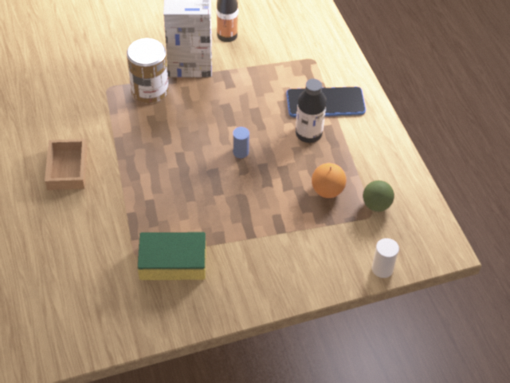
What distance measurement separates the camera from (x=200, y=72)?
1862 millimetres

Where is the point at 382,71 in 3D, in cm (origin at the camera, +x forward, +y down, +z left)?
(275.2, -35.6, -37.7)

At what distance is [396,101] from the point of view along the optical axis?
8.785ft

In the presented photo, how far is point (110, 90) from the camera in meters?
1.84

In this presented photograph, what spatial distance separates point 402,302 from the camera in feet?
7.43

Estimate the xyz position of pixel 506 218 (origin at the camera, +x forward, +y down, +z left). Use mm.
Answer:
(2430, 70, -659)

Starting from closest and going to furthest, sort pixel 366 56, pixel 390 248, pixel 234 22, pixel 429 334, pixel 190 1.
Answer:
1. pixel 390 248
2. pixel 190 1
3. pixel 234 22
4. pixel 429 334
5. pixel 366 56

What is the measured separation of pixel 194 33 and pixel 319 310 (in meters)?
0.59

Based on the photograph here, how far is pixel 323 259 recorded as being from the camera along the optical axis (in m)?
1.61

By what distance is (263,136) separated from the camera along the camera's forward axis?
1781 millimetres

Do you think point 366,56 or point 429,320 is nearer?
point 429,320

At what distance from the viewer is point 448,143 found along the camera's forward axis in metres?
2.58

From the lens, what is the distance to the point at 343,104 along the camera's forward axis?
5.990ft

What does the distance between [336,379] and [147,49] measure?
88.7 centimetres

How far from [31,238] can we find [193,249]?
293 millimetres

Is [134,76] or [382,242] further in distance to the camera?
[134,76]

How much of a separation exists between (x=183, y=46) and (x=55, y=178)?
365 mm
